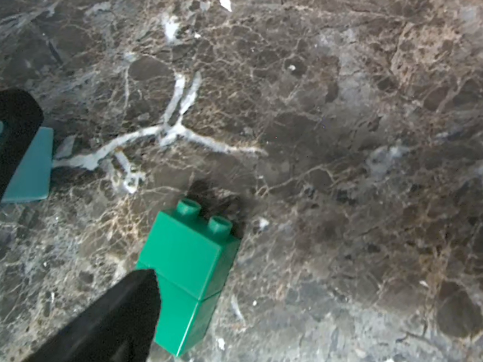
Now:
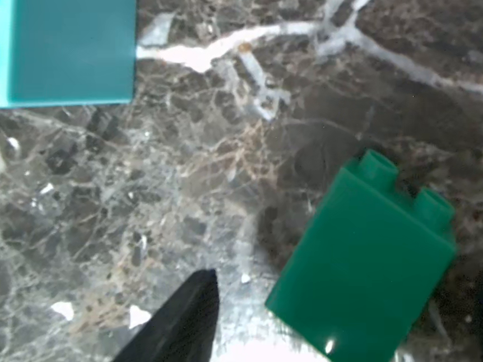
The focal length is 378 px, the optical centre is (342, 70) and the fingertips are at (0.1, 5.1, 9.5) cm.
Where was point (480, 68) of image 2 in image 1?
[250, 137]
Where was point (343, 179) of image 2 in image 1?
[160, 218]
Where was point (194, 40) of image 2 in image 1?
[88, 149]
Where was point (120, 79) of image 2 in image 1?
[41, 183]
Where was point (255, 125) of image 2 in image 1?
[124, 198]
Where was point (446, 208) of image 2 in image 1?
[226, 226]
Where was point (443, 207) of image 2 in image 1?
[224, 225]
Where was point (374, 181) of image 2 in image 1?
[182, 217]
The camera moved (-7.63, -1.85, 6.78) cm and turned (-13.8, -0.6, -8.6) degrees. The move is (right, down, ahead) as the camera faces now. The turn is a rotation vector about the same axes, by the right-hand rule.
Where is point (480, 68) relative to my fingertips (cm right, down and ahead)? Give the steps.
Match in image 1: (250, 137)
Lens distortion: small
With the camera's turn undone = (250, 137) rotated by (13.8, 0.6, 8.6) degrees = (253, 31)
Parallax in x = 253 − 480 = -227 px
Pixels from centre = 253 − 342 = -89 px
Depth = (focal length × move right − pixels from centre × move ahead) ÷ parallax = (378 × (-7.63) − (-89) × 6.78) ÷ (-227) = (-2884.14 − (-603.42)) ÷ (-227) = -2280.72 ÷ (-227) = 10.0 cm
Right of the camera = (x − centre x) × depth ÷ focal length = (480 − 342) × 10.0 ÷ 378 = 3.7 cm
Down from the camera = (y − centre y) × depth ÷ focal length = (68 − 70) × 10.0 ÷ 378 = -0.1 cm
Offset = (right, down, depth) − fingertips = (3.7, -0.1, 10.0) − (0.1, 5.1, 9.5) = (3.6, -5.2, 0.5) cm
Would closing now pinch that exact spot? no
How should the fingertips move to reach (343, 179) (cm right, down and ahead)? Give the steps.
Match in image 1: (160, 218)
Lens distortion: small
With the camera's turn undone = (160, 218) rotated by (13.8, 0.6, 8.6) degrees = (162, 94)
Parallax in x = 162 − 343 = -181 px
Pixels from centre = 162 − 342 = -180 px
Depth = (focal length × move right − pixels from centre × move ahead) ÷ parallax = (378 × (-7.63) − (-180) × 6.78) ÷ (-181) = (-2884.14 − (-1220.4)) ÷ (-181) = -1663.74 ÷ (-181) = 9.2 cm
Right of the camera = (x − centre x) × depth ÷ focal length = (343 − 342) × 9.2 ÷ 378 = 0.0 cm
Down from the camera = (y − centre y) × depth ÷ focal length = (179 − 70) × 9.2 ÷ 378 = 2.7 cm
Offset = (right, down, depth) − fingertips = (0.0, 2.7, 9.2) − (0.1, 5.1, 9.5) = (-0.1, -2.4, -0.3) cm
Would closing now pinch that exact spot? no
